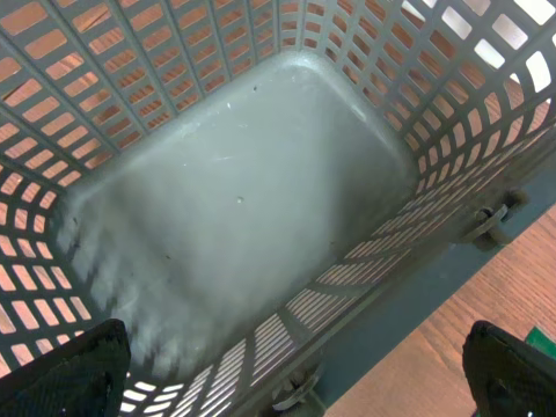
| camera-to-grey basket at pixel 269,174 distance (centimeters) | 41 |
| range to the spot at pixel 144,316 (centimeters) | 38 |
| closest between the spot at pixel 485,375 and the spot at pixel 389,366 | spot at pixel 485,375 |
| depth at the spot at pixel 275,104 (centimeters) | 43 |
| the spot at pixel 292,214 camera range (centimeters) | 40 |
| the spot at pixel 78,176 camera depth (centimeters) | 39 |
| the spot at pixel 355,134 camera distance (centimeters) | 42 |
